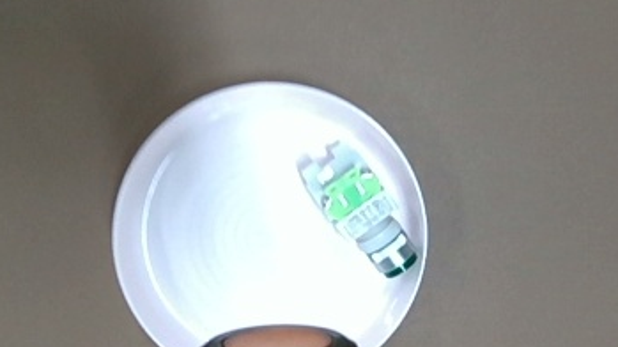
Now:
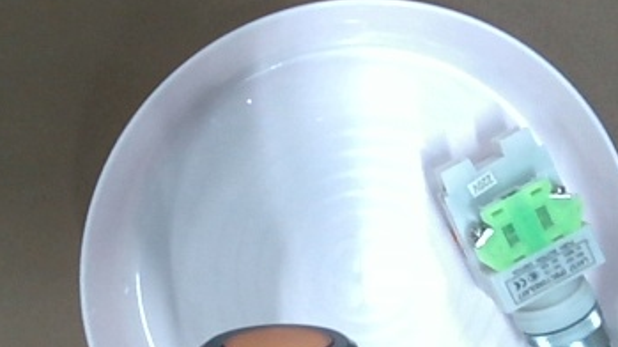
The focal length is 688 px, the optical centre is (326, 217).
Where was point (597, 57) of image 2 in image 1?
[387, 94]
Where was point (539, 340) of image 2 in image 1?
[374, 256]
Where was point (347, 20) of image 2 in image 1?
[239, 94]
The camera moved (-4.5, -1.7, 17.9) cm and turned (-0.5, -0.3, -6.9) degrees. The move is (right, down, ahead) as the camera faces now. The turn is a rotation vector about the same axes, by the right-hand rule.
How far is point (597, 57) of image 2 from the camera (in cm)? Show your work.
In image 1: (387, 94)
Lens distortion: small
With the camera's turn undone = (387, 94) rotated by (0.5, 0.3, 6.9) degrees = (405, 96)
Disparity in x = 405 - 597 = -192 px
Pixels from centre = 405 - 326 = 79 px
Depth = (focal length * move right - pixels from centre * move ahead) / disparity = (688 * (-4.5) - 79 * 17.9) / (-192) = (-3096 - 1414.1) / (-192) = -4510.1 / (-192) = 23.5 cm
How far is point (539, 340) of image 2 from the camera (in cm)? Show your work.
In image 1: (374, 256)
Lens distortion: small
With the camera's turn undone = (374, 256) rotated by (0.5, 0.3, 6.9) degrees = (373, 256)
Disparity in x = 373 - 539 = -166 px
Pixels from centre = 373 - 326 = 47 px
Depth = (focal length * move right - pixels from centre * move ahead) / disparity = (688 * (-4.5) - 47 * 17.9) / (-166) = (-3096 - 841.3) / (-166) = -3937.3 / (-166) = 23.7 cm
